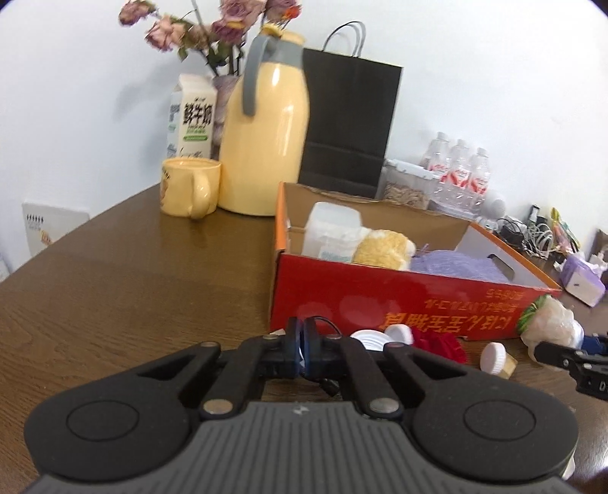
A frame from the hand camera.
Input: Which is at a greater distance from the camera, point (437,198) or point (153,211)?
Output: Depth comparison of point (437,198) and point (153,211): the farther is point (437,198).
Input: Which one is deeper in the image, point (274,202) or point (210,347)?
Output: Seen from the camera, of point (210,347) and point (274,202) the further one is point (274,202).
Input: Please report the distance between the lens and point (102,189).
Output: From the viewpoint of this photo, point (102,189) is 68.2 centimeters away.
Input: What's the depth of point (502,308) in this frame?
Output: Point (502,308) appears at a camera distance of 21.9 centimeters.
Input: Quick check: how far is point (153,211) from point (210,347)?
Output: A string stretched from point (153,211) to point (210,347) would measure 38.1 centimeters.
Input: Where along the depth axis is point (70,249), counting from the camera?
Output: Point (70,249) has a depth from the camera of 25.5 centimeters.
